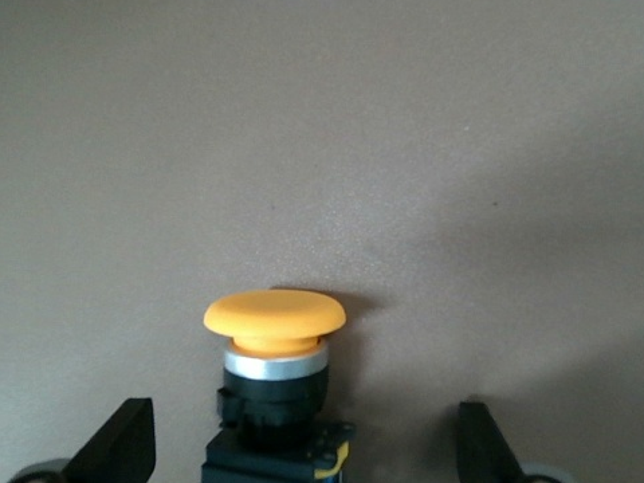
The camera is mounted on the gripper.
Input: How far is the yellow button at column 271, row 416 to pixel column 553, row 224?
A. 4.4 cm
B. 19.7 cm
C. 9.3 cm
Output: C
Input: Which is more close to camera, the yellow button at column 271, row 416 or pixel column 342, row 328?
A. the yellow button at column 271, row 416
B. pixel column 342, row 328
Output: A
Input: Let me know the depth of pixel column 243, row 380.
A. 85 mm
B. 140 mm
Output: B
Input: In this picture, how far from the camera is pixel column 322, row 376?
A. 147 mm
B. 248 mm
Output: A
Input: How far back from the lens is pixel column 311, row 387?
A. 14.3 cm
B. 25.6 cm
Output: A
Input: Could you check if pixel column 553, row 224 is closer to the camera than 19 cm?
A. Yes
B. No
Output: A
